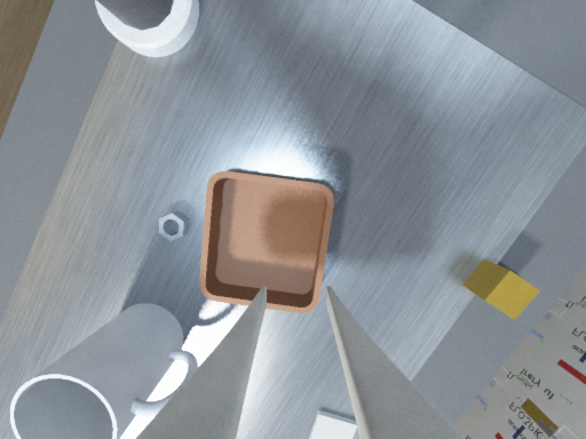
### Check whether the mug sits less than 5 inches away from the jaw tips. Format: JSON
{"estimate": false}

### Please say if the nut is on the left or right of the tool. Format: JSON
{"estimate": "left"}

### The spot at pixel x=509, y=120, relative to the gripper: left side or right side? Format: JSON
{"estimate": "right"}

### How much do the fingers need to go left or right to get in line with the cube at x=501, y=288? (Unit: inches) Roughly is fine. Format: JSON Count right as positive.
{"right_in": 8}

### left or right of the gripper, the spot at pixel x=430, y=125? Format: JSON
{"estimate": "right"}

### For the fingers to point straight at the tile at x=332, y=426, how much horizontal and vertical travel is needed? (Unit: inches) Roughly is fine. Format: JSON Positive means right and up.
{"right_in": 2, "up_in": -9}

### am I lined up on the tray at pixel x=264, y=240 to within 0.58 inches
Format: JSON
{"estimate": false}

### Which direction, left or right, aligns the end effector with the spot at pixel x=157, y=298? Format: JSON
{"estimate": "left"}

